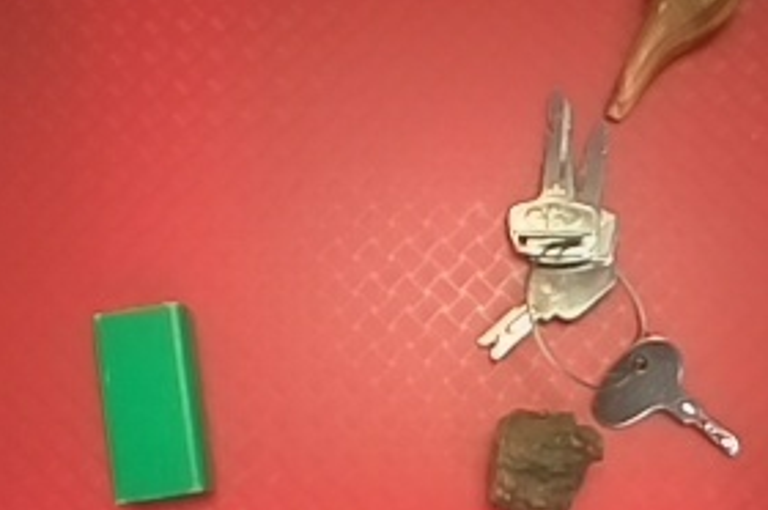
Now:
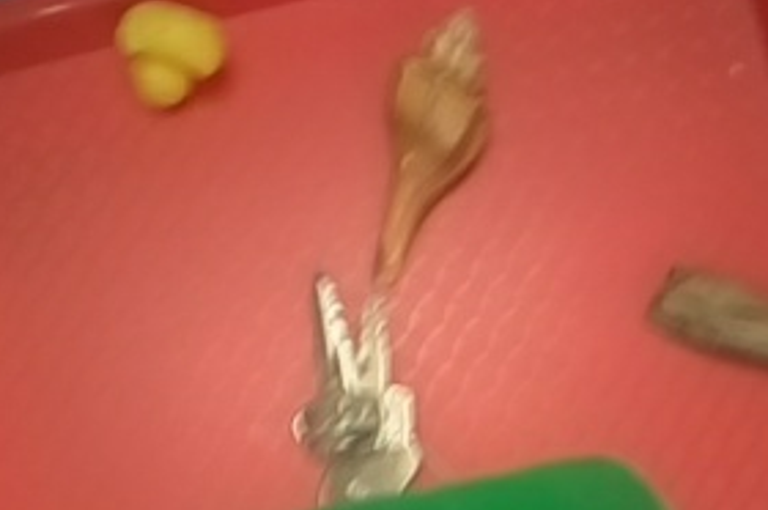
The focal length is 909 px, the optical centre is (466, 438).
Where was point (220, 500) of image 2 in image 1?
[417, 278]
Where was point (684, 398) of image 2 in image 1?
out of view
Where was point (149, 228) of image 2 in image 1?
[406, 22]
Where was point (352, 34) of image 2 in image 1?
out of view
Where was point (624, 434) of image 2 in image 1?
out of view
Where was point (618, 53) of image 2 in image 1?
out of view
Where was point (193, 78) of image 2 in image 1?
out of view
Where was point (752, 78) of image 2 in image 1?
out of view
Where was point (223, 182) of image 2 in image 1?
out of view
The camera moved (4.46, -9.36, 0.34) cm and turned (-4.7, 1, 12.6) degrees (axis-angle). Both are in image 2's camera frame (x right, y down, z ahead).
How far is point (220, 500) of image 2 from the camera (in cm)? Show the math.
In image 1: (417, 278)
Lens distortion: small
With the camera's turn undone = (417, 278) rotated by (4.7, -1, -12.6) degrees = (358, 217)
Shift in y = 217 − 500 = -283 px
Pixels from centre = 217 − 438 = -221 px
Depth = (focal length × move down − pixels from centre × move ahead) ÷ shift = (909 × (-9.36) − (-221) × 0.34) ÷ (-283) = (-8508.24 − (-75.14)) ÷ (-283) = -8433.1 ÷ (-283) = 29.8 cm
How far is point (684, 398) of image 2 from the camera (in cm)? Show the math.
In image 1: out of view, so can't triangulate
Estimated depth ≈ 30.1 cm
